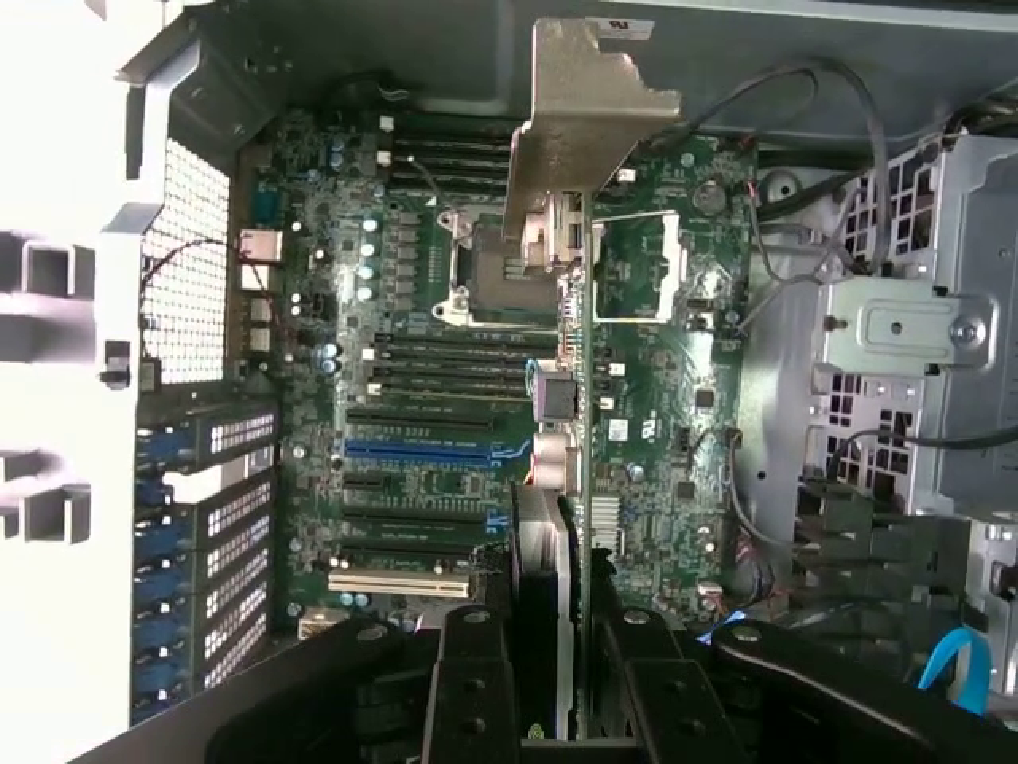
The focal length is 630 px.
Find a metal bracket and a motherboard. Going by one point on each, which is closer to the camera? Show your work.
Metal bracket: pixel (885, 327), depth ≈ 31.2 cm
Motherboard: pixel (407, 341), depth ≈ 38.4 cm
Compare the depths: 31.2 < 38.4
Closer: metal bracket
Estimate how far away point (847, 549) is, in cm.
32.4
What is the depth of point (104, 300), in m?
0.237
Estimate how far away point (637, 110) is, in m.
0.103
